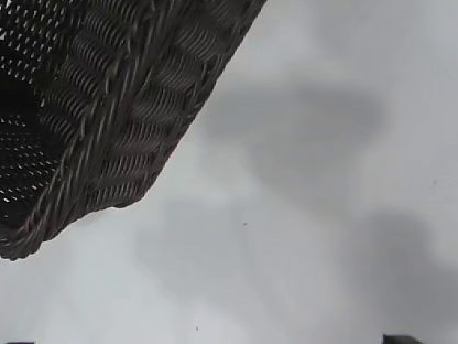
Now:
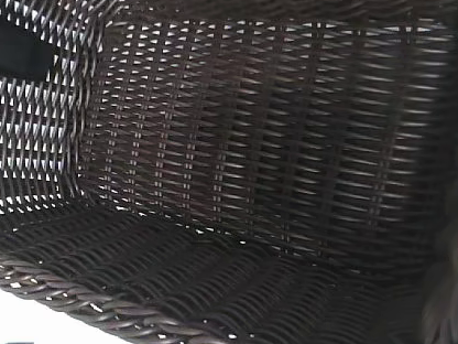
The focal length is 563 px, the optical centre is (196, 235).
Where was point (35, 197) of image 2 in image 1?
moved
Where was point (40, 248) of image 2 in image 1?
moved
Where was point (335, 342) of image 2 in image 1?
moved
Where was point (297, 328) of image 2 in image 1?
moved
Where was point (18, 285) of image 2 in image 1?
moved
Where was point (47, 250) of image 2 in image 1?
moved
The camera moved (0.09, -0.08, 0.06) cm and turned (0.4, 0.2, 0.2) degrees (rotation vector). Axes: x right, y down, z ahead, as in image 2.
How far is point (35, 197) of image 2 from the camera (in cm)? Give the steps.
In image 1: it moved, so can't triangulate
Estimated depth ≈ 35.5 cm
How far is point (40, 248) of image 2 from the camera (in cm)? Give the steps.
In image 1: it moved, so can't triangulate
Estimated depth ≈ 29.4 cm
